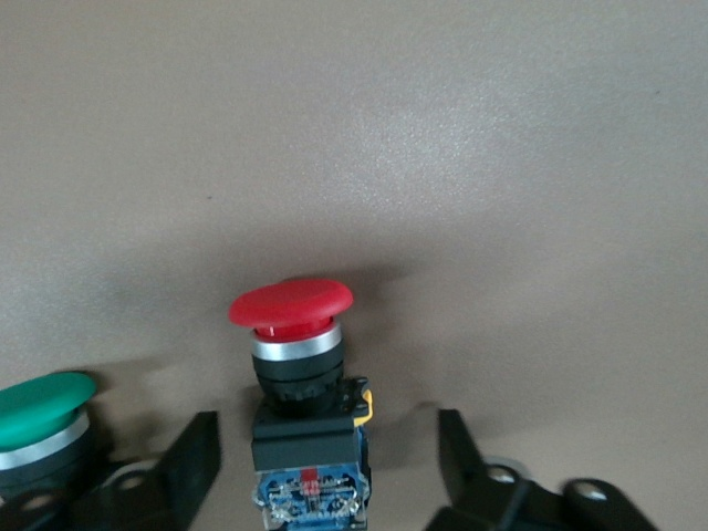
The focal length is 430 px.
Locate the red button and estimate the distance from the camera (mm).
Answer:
(294,376), 130 mm

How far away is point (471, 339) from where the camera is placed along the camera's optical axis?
0.157 meters

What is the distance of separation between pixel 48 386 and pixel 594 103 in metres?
0.216

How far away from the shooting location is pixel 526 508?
100mm

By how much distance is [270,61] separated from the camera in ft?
0.474

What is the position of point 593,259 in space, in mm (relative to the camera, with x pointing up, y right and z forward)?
(3, 85, 153)

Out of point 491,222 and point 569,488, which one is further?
point 491,222

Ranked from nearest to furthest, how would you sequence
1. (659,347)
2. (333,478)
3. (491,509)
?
(491,509)
(333,478)
(659,347)

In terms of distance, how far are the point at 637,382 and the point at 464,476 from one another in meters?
0.088

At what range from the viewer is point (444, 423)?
14.1 cm

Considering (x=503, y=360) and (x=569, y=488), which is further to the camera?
(x=503, y=360)

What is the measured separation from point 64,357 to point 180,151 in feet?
0.293

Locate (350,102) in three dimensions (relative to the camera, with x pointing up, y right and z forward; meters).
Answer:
(0.056, -0.002, 0.146)

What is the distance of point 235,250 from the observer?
6.03 inches

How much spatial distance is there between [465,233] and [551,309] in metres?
0.042

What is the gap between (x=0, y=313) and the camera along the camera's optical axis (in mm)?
157

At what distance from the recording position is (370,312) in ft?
0.512

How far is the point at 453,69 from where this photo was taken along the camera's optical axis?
144 mm
